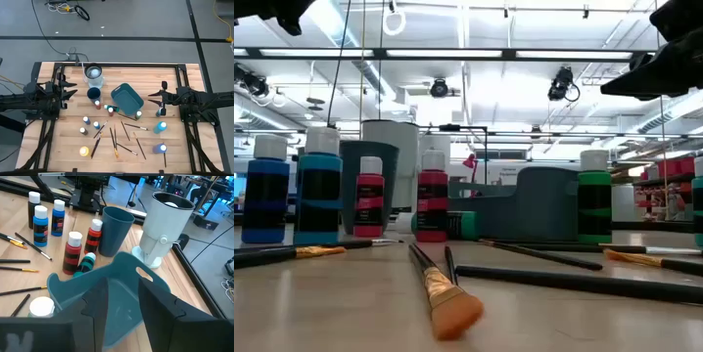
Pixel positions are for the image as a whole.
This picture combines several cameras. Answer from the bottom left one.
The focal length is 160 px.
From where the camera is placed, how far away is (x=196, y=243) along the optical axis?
3101mm

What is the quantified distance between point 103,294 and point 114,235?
0.34m

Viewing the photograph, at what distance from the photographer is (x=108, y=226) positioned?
0.39 meters

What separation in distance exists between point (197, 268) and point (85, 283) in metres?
2.44

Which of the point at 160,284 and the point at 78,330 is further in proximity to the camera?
the point at 160,284

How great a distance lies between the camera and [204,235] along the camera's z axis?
359.4 cm

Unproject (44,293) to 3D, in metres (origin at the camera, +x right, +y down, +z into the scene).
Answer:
(-0.143, 0.058, 0.306)

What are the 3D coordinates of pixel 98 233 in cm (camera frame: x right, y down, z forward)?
(-4.8, -7.9, 40.1)

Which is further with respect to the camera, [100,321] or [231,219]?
[231,219]

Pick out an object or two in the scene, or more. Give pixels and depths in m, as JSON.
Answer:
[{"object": "tray", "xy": [78, 286], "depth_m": 0.308}, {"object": "red bottle", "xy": [73, 252], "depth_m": 0.326}]

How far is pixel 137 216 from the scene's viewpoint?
2.461ft

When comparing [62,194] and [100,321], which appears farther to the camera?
[62,194]

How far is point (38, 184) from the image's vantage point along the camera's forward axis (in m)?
0.57

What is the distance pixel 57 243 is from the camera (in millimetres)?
438

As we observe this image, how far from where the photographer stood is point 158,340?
75 mm

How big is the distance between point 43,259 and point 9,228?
15.6cm

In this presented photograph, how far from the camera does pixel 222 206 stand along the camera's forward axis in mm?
4899

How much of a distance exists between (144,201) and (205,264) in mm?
2209
